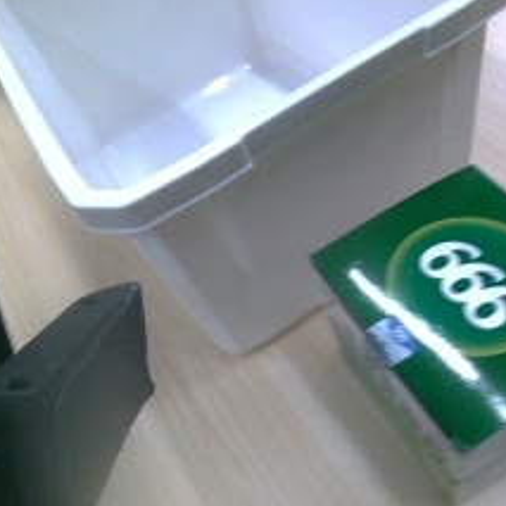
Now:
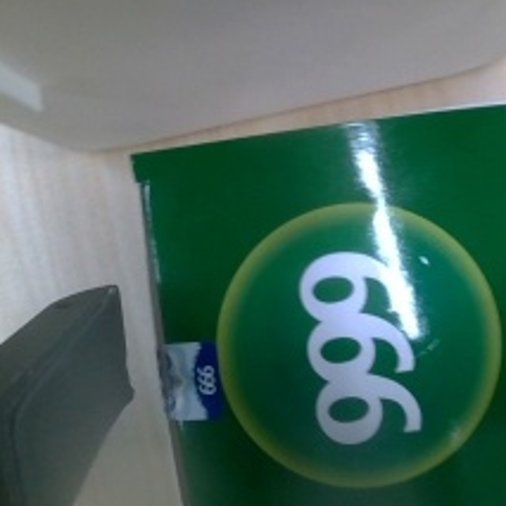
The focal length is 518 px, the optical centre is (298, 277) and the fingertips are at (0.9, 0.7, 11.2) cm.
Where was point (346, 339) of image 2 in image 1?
[461, 279]
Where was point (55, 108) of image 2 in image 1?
[252, 278]
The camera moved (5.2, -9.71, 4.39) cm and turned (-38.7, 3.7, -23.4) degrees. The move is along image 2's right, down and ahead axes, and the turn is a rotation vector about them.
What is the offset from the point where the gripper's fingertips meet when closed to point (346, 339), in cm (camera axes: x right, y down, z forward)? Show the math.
Match in image 1: (461, 279)
Lens distortion: small
With the camera's turn undone = (461, 279) rotated by (38.7, -3.7, 23.4) degrees = (519, -35)
Parallax in y = -35 - 339 = -374 px
Pixels from centre = -35 - 277 = -312 px
Depth = (focal length * move down - pixels from centre * move ahead) / parallax = (518 * (-9.71) - (-312) * 4.39) / (-374) = (-5029.78 - (-1369.68)) / (-374) = -3660.1 / (-374) = 9.8 cm
Right of the camera = (x - centre x) * depth / focal length = (346 - 298) * 9.8 / 518 = 0.9 cm
Down from the camera = (y - centre y) * depth / focal length = (339 - 277) * 9.8 / 518 = 1.2 cm
Offset = (right, down, depth) - fingertips = (0.9, 1.2, 9.8) - (0.9, 0.7, 11.2) = (0.0, 0.5, -1.4) cm
Between the fingers? yes
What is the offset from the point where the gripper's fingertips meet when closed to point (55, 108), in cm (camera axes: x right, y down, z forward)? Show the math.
Match in image 1: (252, 278)
Lens distortion: small
With the camera's turn undone = (252, 278) rotated by (38.7, -3.7, 23.4) degrees = (292, -162)
Parallax in y = -162 - 108 = -270 px
Pixels from centre = -162 - 277 = -439 px
Depth = (focal length * move down - pixels from centre * move ahead) / parallax = (518 * (-9.71) - (-439) * 4.39) / (-270) = (-5029.78 - (-1927.21)) / (-270) = -3102.57 / (-270) = 11.5 cm
Right of the camera = (x - centre x) * depth / focal length = (55 - 298) * 11.5 / 518 = -5.4 cm
Down from the camera = (y - centre y) * depth / focal length = (108 - 277) * 11.5 / 518 = -3.8 cm
Offset = (right, down, depth) - fingertips = (-5.4, -3.8, 11.5) - (0.9, 0.7, 11.2) = (-6.3, -4.5, 0.3) cm
Between the fingers? no
